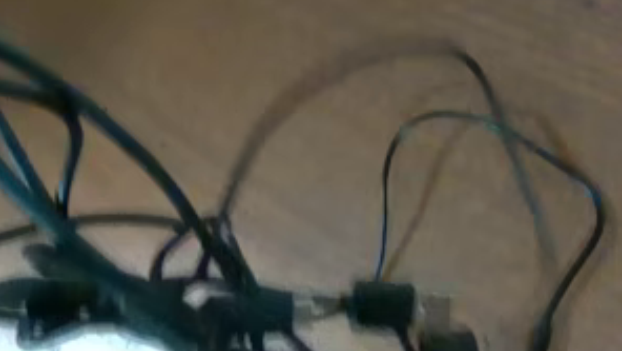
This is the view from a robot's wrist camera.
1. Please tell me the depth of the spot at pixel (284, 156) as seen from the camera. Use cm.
48cm
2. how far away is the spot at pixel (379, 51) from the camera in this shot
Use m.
0.46m
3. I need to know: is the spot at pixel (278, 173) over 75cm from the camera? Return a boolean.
False
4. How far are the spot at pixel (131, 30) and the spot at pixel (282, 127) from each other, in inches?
8in
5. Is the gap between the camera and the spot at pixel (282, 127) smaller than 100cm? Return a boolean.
True
